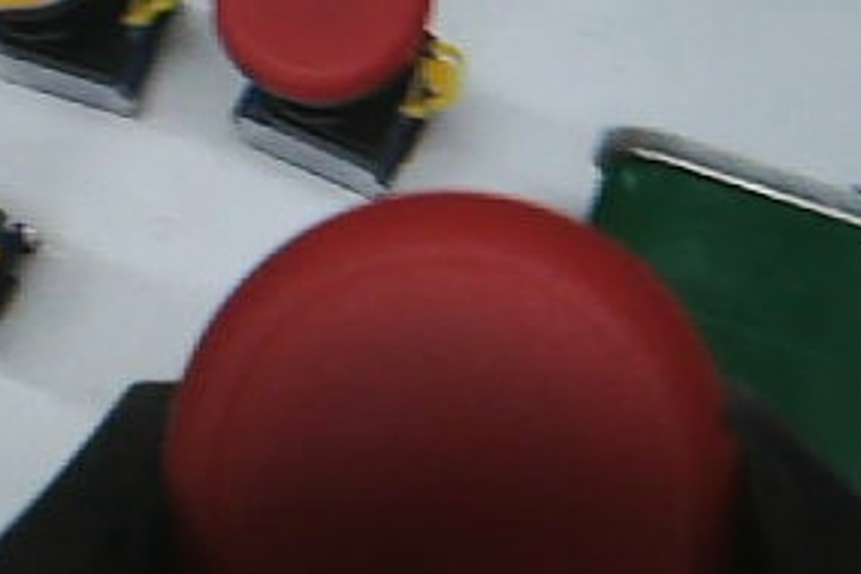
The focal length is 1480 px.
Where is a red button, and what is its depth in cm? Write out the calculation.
Location: (454, 460)
Edge pixels: (167, 457), (726, 537)
Span in the image = √((726 − 167)² + (537 − 457)²) = 565 px
True span ≈ 3.9 cm
Distance from the camera = focal length × true span / span in the image = 1480 × 3.9 / 565 = 10.2 cm
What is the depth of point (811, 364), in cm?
24.1
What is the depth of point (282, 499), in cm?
10.0
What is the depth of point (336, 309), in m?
0.104
